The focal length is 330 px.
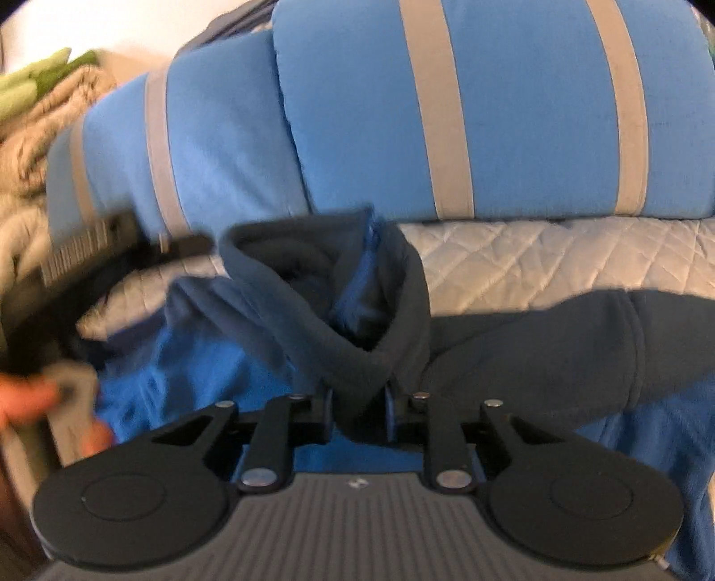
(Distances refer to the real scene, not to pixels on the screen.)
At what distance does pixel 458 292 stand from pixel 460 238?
8.5 cm

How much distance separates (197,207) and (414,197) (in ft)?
0.92

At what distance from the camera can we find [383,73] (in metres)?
0.28

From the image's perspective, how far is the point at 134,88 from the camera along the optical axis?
0.979ft

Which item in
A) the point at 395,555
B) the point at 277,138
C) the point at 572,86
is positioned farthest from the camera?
the point at 277,138

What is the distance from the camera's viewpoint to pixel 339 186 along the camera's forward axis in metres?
0.38

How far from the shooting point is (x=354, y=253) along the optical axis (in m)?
0.18

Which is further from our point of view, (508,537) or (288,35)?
(288,35)

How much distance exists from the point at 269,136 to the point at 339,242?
0.858 ft

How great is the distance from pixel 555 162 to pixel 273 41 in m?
0.34

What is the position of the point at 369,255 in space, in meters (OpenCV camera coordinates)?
(0.004, -0.027, 0.175)

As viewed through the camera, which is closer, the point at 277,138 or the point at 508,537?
the point at 508,537

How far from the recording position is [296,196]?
0.40 metres

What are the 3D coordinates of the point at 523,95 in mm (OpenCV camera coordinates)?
(163, -212, 257)

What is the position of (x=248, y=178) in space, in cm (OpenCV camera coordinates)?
(-13.9, -15.6, 37.2)

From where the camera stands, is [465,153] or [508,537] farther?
[465,153]

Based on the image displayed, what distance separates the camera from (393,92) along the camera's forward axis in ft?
0.97

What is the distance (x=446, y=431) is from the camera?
0.07 meters

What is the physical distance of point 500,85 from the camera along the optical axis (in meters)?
0.26

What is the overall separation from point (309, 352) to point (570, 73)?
35.5cm

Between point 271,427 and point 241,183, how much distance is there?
371 mm

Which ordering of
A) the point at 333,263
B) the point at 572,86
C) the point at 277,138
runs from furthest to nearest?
the point at 277,138 → the point at 572,86 → the point at 333,263

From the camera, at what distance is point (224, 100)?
0.990 feet
